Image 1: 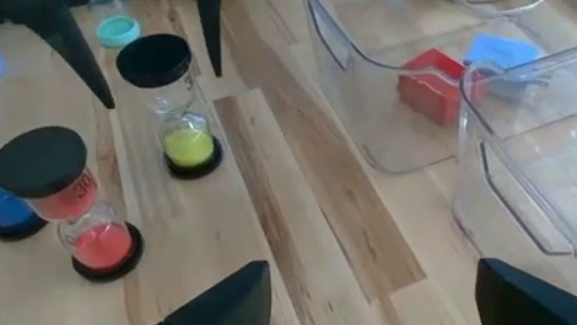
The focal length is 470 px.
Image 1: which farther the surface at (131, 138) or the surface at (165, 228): The surface at (131, 138)
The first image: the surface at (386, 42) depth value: 0.465 m
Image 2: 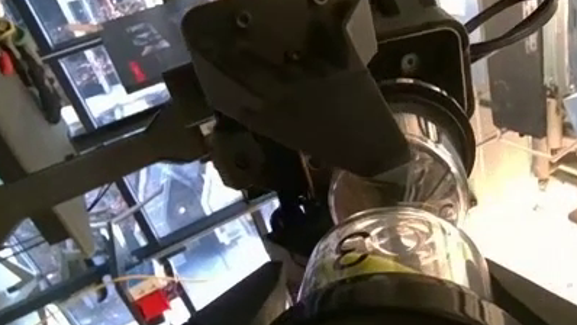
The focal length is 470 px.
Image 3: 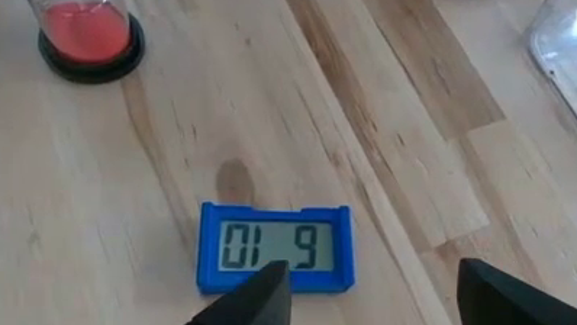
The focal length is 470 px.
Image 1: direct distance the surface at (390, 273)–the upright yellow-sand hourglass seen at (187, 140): 0.177 m
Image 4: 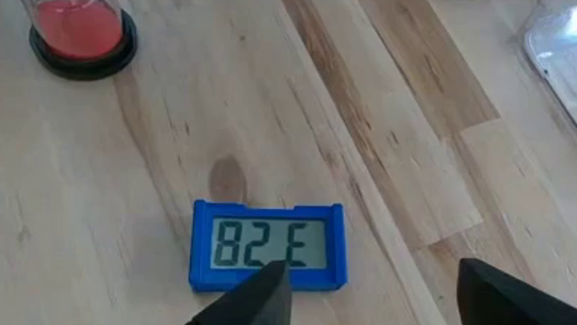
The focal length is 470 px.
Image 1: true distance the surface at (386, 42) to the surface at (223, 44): 0.162 m
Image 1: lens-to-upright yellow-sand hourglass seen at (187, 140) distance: 0.359 m
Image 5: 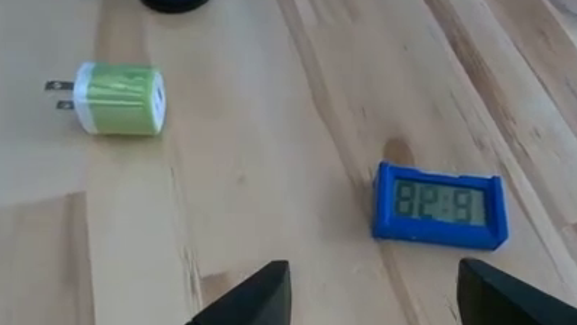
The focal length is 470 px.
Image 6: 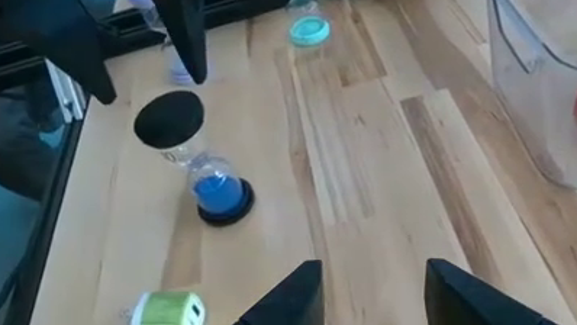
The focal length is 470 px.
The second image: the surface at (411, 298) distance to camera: 0.065 m
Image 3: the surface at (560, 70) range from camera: 0.272 m
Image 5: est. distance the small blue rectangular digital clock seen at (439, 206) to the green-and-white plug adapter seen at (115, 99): 0.160 m
